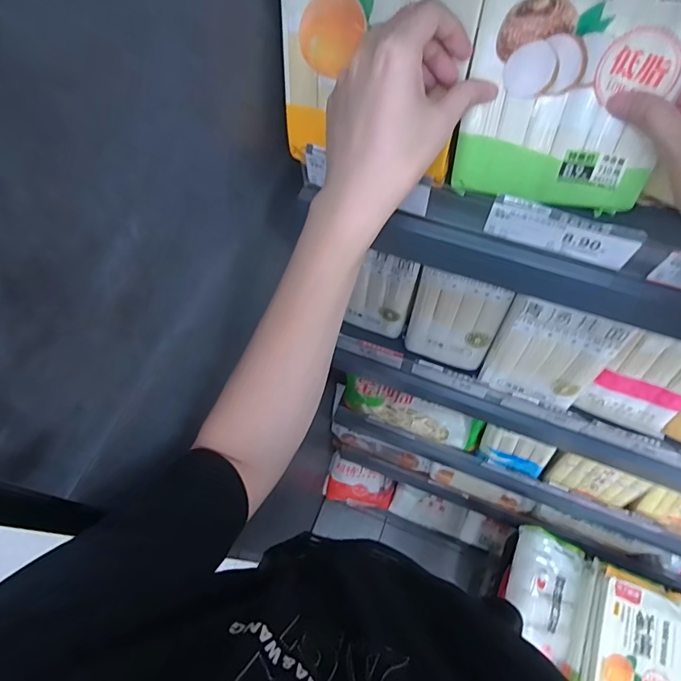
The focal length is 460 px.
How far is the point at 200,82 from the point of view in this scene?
0.911 ft

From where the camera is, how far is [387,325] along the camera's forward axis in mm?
635

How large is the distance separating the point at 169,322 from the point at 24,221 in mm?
133

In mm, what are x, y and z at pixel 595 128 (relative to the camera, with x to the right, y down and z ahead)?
(181, -151, 325)

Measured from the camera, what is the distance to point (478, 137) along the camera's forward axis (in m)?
0.343

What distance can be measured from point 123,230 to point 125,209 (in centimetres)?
1.2

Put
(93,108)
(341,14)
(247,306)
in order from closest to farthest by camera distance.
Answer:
(93,108)
(341,14)
(247,306)

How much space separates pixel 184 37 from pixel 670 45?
29.1 centimetres

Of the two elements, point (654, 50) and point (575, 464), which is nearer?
point (654, 50)

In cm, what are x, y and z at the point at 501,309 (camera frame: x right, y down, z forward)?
(18.6, -3.6, 53.1)

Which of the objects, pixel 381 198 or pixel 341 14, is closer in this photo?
pixel 381 198

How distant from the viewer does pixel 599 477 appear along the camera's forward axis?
0.770 meters

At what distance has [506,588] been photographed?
911 mm

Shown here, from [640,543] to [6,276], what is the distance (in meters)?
1.192

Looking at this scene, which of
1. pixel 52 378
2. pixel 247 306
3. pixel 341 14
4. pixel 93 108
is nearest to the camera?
pixel 93 108

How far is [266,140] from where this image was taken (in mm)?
370

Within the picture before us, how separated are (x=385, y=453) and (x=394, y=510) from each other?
0.321 m

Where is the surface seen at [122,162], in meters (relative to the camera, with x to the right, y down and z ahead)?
(-0.116, -0.095, 0.244)

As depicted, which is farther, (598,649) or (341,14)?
(598,649)

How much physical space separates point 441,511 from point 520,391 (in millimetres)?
898

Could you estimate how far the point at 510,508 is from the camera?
1.064 metres

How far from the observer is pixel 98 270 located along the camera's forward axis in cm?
25.3

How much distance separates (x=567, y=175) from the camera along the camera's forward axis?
348mm
